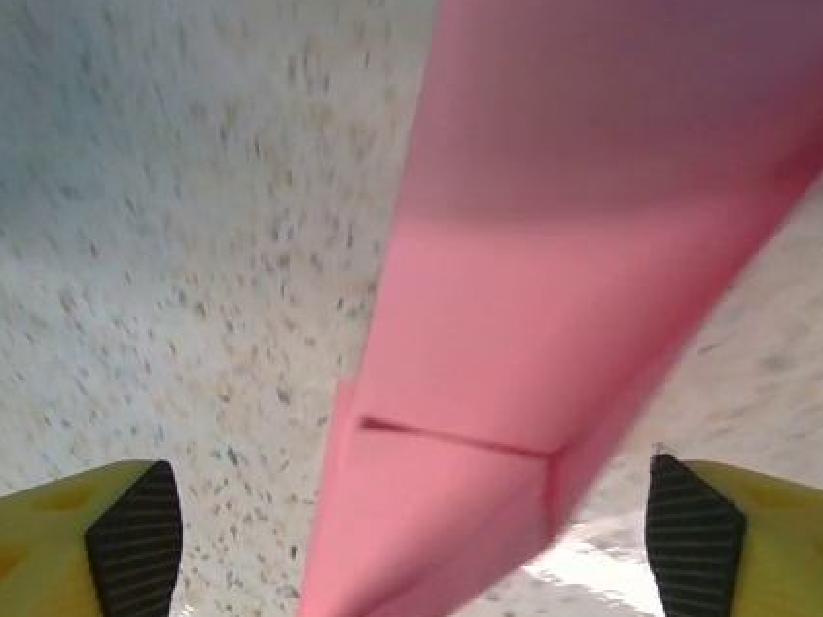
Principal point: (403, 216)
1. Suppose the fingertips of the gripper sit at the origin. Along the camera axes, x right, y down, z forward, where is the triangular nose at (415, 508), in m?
[0.001, 0.033, 0.082]
